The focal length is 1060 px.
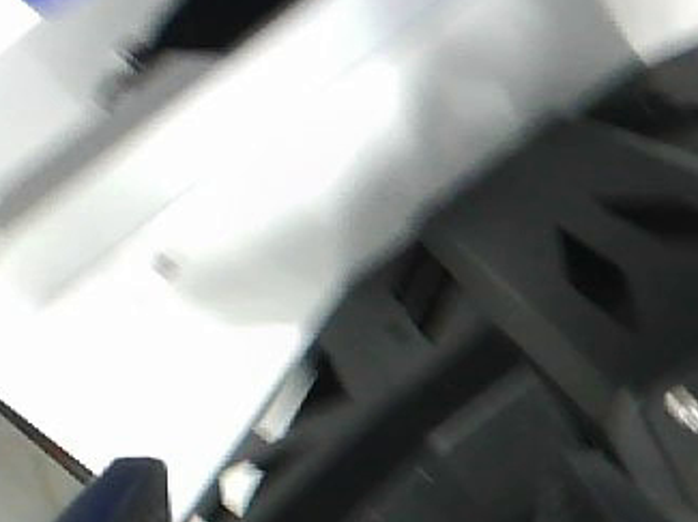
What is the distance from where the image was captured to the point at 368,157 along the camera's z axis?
452 mm

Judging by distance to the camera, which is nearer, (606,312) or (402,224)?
(606,312)

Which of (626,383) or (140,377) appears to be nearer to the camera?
(626,383)

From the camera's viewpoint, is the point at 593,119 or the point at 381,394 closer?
the point at 381,394

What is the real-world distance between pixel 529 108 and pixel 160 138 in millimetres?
159

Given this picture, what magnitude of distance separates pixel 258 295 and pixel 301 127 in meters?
0.087

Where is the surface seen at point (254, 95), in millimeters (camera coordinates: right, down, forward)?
(-38, -67, 428)

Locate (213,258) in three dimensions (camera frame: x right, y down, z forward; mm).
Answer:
(-60, -1, 466)

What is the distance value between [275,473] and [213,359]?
0.129m

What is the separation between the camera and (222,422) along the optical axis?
0.524m

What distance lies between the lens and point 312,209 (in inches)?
18.20

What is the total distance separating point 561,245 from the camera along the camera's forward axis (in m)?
0.357

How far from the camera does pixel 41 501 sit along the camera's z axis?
3.276 feet

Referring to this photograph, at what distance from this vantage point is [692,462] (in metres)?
0.301

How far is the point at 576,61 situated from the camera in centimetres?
45.6

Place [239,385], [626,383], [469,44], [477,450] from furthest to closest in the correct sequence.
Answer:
1. [239,385]
2. [469,44]
3. [477,450]
4. [626,383]

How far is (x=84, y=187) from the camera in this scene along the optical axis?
1.457ft

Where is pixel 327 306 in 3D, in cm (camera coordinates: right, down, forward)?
(-1.0, 2.1, 48.3)

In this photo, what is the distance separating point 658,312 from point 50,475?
84.3cm

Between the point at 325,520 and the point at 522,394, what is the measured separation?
7.6 cm

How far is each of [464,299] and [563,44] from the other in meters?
0.130

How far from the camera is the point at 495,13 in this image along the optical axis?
16.99 inches

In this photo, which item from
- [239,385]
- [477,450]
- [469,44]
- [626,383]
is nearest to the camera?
[626,383]
